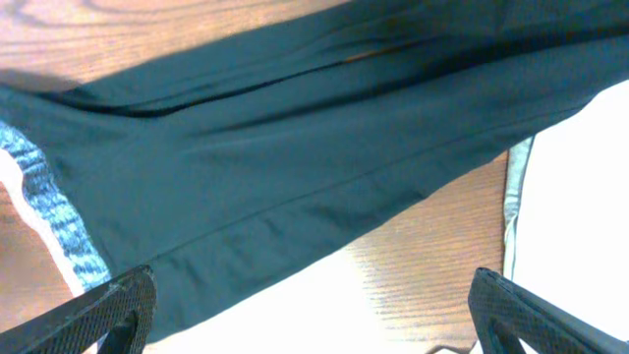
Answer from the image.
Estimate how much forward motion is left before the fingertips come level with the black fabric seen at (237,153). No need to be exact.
24 cm
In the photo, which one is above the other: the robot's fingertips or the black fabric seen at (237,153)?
The black fabric seen at (237,153)
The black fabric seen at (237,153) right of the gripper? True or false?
False
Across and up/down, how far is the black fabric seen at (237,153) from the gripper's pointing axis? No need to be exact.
8 cm left, then 5 cm down
